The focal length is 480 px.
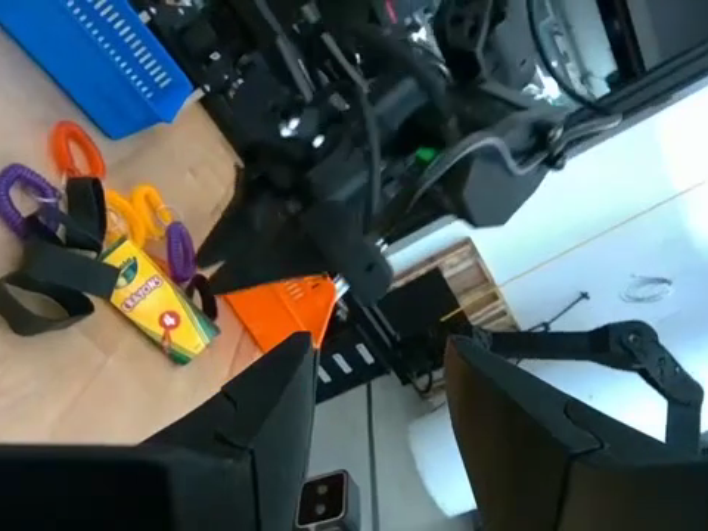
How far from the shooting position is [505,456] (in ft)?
0.251

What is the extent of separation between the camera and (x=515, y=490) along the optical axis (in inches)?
2.88

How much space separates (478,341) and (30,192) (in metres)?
0.670

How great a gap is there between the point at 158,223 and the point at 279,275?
0.576 ft

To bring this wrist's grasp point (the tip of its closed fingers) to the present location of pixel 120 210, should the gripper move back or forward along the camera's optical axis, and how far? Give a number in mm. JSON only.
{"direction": "forward", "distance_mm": 265}

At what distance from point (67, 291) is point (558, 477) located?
0.954 feet

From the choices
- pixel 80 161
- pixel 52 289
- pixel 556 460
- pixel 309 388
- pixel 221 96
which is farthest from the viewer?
pixel 221 96

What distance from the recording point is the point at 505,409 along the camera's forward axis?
0.077m

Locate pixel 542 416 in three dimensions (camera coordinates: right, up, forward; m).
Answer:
(0.027, -0.022, 0.069)

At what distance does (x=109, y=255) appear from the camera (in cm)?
31.1

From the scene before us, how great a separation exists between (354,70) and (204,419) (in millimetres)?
275

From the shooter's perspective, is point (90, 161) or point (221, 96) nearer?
point (90, 161)

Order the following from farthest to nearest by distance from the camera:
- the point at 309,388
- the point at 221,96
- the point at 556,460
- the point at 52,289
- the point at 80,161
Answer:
the point at 221,96 → the point at 80,161 → the point at 52,289 → the point at 309,388 → the point at 556,460

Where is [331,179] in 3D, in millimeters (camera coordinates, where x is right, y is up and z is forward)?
(-15, 53, 294)

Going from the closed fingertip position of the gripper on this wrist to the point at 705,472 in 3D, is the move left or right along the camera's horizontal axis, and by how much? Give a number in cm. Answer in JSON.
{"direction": "right", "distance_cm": 2.5}

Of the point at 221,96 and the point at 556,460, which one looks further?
the point at 221,96

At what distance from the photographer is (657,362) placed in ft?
2.248

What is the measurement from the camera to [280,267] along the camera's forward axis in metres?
0.300

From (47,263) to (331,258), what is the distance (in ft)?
0.527

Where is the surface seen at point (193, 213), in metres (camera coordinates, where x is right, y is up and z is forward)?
(-0.171, 0.056, 0.500)

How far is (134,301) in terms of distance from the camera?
0.328 m

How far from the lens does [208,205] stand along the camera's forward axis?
53.9 cm

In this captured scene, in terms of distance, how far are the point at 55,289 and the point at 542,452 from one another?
28.7 centimetres

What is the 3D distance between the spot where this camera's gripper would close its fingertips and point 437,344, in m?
0.739

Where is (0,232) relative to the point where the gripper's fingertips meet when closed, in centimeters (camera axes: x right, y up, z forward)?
(-22.1, 4.1, 17.0)

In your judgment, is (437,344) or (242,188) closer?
(242,188)

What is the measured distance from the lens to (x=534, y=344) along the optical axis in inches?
30.68
